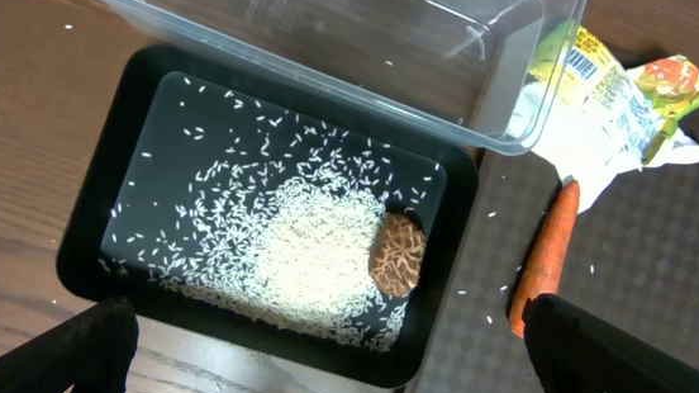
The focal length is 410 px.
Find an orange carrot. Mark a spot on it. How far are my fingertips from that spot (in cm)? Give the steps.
Where the fingertips would meet: pixel (328, 317), depth ≈ 9.5 cm
Orange carrot: pixel (545, 265), depth ≈ 33.2 cm
Ahead = object depth − fingertip depth = 33.2 − 9.5 = 23.7 cm
Right of the fingertips ≈ 17.3 cm
Down from the fingertips ≈ 4.2 cm
Distance = √(ahead² + right² + down²) = √(23.7² + 17.3² + 4.2²) = 29.6 cm
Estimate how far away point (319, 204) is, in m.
0.334
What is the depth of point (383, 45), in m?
0.343
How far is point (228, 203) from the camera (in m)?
0.328
